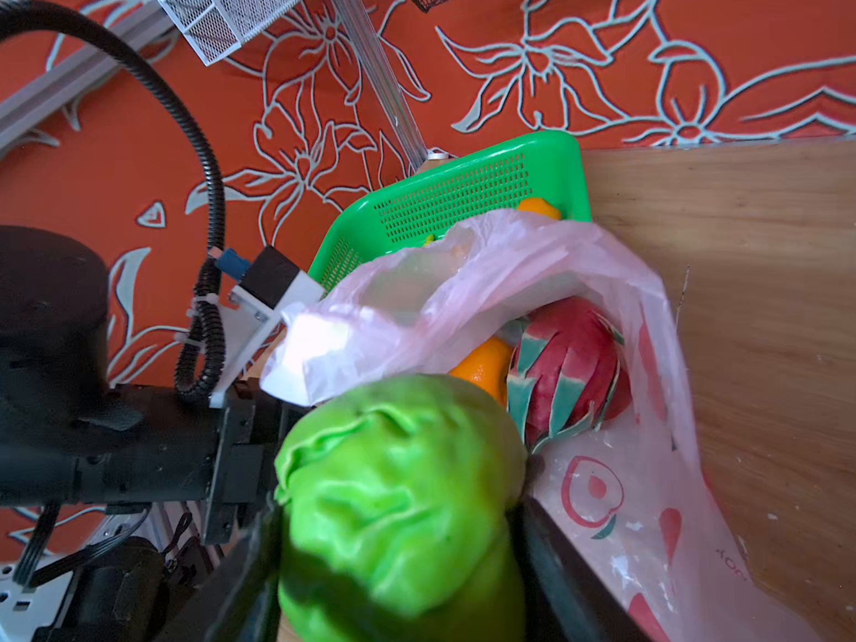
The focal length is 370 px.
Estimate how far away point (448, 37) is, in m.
0.615
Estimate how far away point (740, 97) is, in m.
0.440
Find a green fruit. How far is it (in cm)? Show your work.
Location: (402, 464)
Endpoints: (283, 511), (505, 511)
Size in the image = 505 − 283 = 222 px
Physical size ≈ 4.9 cm
Depth = focal length × physical size ÷ size in the image = 370 × 4.9 ÷ 222 = 8.2 cm
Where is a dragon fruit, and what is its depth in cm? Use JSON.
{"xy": [567, 379], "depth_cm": 29.2}
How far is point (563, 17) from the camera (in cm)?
49.5
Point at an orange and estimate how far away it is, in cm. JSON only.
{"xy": [487, 365], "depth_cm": 34.6}
